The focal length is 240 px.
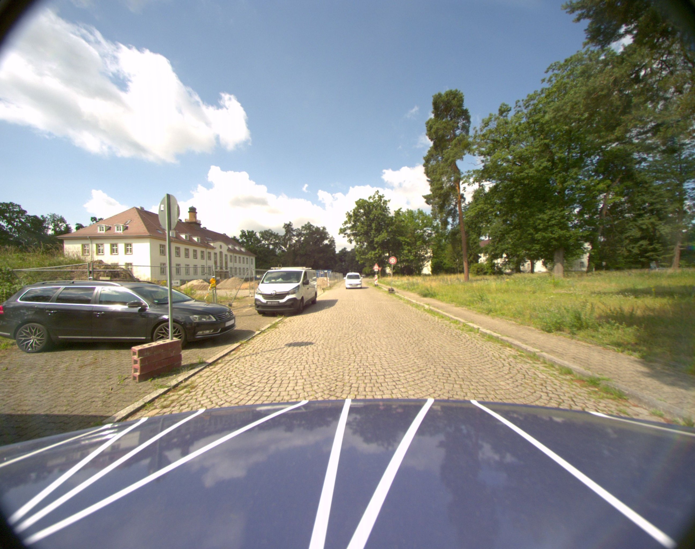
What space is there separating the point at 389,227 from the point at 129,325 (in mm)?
43495

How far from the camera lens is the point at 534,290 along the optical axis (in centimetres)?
1503

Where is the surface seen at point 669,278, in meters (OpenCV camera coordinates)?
(26.49, 0.10, 20.15)

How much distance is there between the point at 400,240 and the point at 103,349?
53036mm

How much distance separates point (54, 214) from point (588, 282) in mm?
111285

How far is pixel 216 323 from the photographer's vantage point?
589 centimetres

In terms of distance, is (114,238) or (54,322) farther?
(114,238)

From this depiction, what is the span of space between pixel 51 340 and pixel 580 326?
11158mm

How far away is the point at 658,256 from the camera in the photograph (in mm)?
51169

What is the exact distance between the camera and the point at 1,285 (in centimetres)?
770

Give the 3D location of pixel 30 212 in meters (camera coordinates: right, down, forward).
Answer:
(-74.11, -14.97, 56.90)

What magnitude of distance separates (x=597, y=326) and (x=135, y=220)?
65820mm

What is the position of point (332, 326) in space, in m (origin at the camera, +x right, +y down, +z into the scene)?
(-0.52, 1.59, 7.93)

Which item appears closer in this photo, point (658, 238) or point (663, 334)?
point (663, 334)

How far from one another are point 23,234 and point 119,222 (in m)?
32.1

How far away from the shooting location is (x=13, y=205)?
54216mm

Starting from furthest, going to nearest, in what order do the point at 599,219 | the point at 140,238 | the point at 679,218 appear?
the point at 679,218
the point at 140,238
the point at 599,219

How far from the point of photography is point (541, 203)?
104ft

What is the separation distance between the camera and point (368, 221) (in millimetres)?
47968

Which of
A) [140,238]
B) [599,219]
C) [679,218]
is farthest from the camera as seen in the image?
[679,218]

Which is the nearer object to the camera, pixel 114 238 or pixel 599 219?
pixel 599 219

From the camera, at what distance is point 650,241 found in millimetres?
52156

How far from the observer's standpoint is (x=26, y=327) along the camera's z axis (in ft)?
16.4
